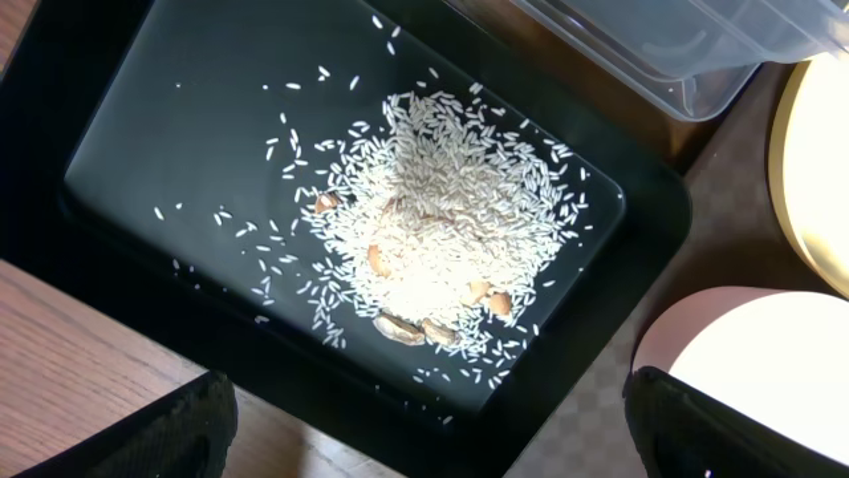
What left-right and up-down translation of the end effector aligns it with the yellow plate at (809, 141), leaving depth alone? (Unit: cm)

right: 19.7, then up: 2.1

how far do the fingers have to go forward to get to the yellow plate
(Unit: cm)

15.0

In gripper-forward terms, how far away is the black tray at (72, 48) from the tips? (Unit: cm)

12.4

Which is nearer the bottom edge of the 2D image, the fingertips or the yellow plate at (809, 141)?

the fingertips

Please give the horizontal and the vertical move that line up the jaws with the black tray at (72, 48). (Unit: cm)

left: 14.8, then up: 6.6

